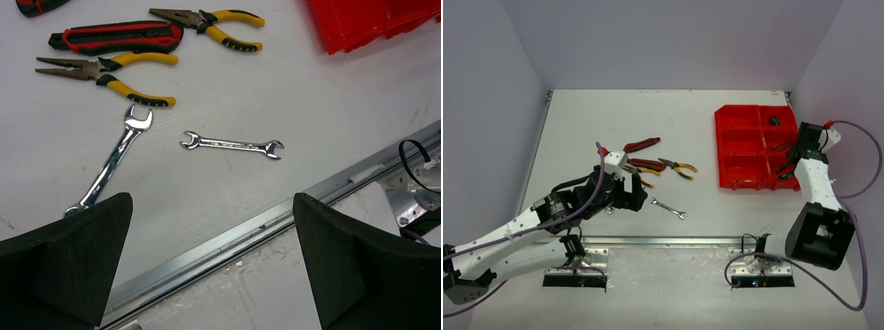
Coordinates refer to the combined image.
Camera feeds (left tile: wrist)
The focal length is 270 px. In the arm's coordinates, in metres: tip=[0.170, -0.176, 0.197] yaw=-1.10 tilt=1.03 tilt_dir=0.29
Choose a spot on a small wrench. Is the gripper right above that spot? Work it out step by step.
Small wrench: pixel (232, 145)
Where the gripper would land: (173, 200)
Offset right in the image ≈ 0.079 m
Offset up in the image ≈ 0.074 m
Image right, in the arm's axes = (cos(yaw), sin(yaw)) = (cos(-1.10), sin(-1.10)) = (0.454, -0.891)
Image up, in the arm's axes = (-sin(yaw), cos(yaw)) = (0.891, 0.454)
Move = offset right * image right + offset up * image up = 0.079 * (0.454, -0.891) + 0.074 * (0.891, 0.454) = (0.102, -0.037) m
New position = tip + move = (0.170, -0.176) + (0.102, -0.037) = (0.272, -0.213) m
Distance to move = sqrt(0.102^2 + (-0.037)^2) = 0.109 m
Lined up (within 0.02 m)? 0.109 >= 0.02, so no
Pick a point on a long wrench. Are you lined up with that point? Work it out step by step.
Long wrench: pixel (113, 165)
Where the gripper would land: (173, 200)
Offset right in the image ≈ -0.071 m
Offset up in the image ≈ 0.041 m
Image right, in the arm's axes = (cos(yaw), sin(yaw)) = (cos(-1.10), sin(-1.10)) = (0.454, -0.891)
Image up, in the arm's axes = (-sin(yaw), cos(yaw)) = (0.891, 0.454)
Move = offset right * image right + offset up * image up = -0.071 * (0.454, -0.891) + 0.041 * (0.891, 0.454) = (0.004, 0.082) m
New position = tip + move = (0.170, -0.176) + (0.004, 0.082) = (0.174, -0.094) m
Distance to move = sqrt(0.004^2 + 0.082^2) = 0.082 m
Lined up (within 0.02 m)? 0.082 >= 0.02, so no
